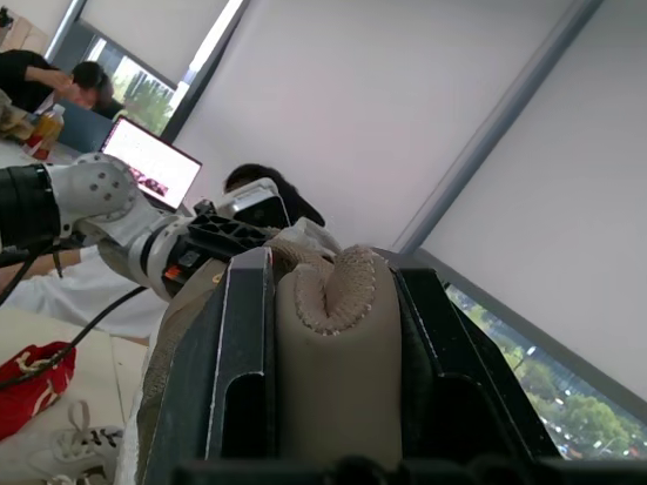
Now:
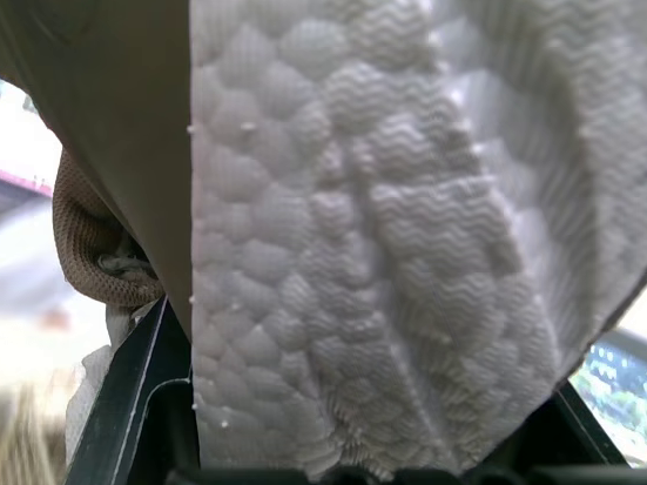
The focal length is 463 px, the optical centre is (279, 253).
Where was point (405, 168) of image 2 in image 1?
out of view
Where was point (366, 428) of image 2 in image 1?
out of view
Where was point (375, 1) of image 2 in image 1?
out of view
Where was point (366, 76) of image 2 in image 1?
out of view
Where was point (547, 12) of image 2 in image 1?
out of view
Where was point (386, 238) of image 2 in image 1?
out of view
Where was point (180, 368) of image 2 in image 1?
on the gripper
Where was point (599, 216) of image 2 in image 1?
out of view
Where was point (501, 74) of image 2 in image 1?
out of view
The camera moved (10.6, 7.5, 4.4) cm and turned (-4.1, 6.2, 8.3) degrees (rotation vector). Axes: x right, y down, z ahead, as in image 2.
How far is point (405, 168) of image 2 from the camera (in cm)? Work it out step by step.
In image 1: out of view, so can't triangulate
Depth: about 6.3 cm
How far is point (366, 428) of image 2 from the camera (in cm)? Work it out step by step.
In image 1: out of view, so can't triangulate
Depth: about 6.3 cm
